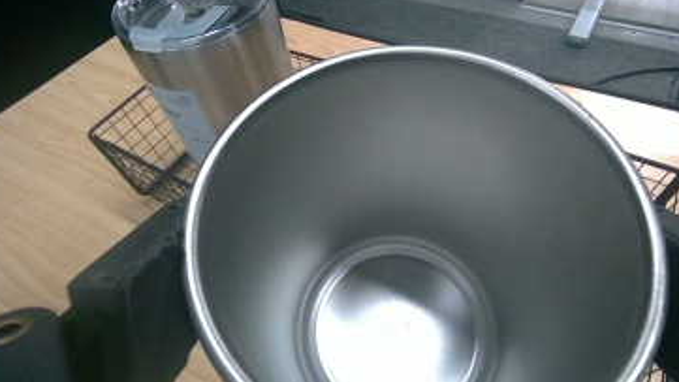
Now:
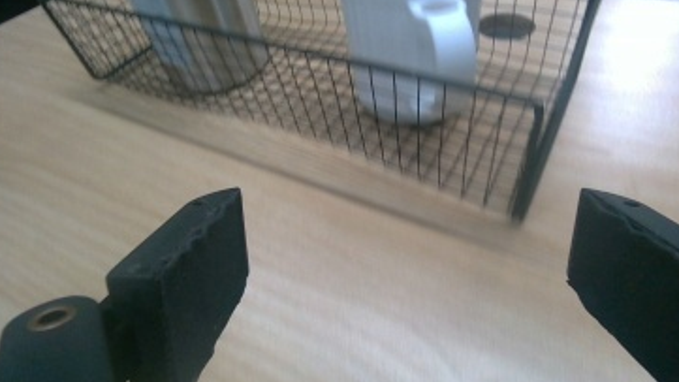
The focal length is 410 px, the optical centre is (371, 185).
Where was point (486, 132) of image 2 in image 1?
hidden
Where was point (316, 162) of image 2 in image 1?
hidden
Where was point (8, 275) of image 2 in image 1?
out of view
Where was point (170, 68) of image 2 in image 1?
hidden
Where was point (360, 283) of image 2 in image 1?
out of view
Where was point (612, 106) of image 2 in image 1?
hidden
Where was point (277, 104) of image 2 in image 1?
hidden
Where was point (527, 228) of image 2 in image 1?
out of view
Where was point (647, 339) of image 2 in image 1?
on the gripper
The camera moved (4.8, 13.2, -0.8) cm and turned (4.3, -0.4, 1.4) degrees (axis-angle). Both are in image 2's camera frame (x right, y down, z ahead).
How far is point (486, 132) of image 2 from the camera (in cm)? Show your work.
In image 1: hidden, so can't triangulate
Estimated depth ≈ 27.1 cm
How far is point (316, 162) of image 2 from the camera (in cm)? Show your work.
In image 1: hidden, so can't triangulate
Estimated depth ≈ 26.9 cm
